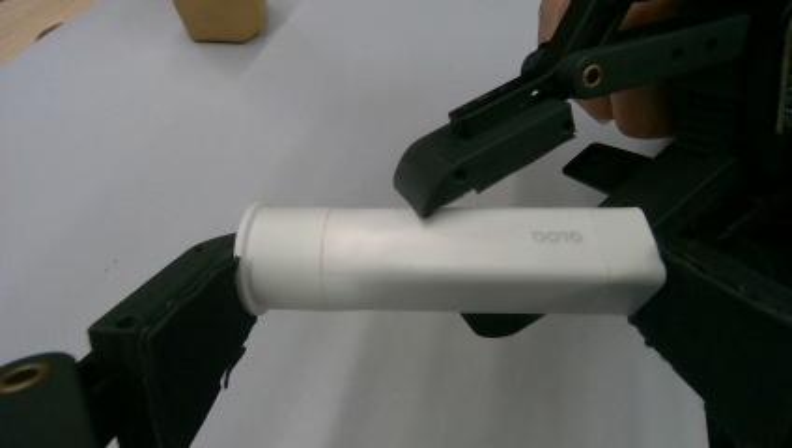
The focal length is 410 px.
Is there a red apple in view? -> No, there isn't one.
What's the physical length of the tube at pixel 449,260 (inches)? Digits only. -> 3.2
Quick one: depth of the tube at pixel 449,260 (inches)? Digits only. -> 3.0
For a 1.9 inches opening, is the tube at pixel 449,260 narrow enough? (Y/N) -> Y
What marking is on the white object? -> Small grey lettering
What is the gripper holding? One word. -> Tube
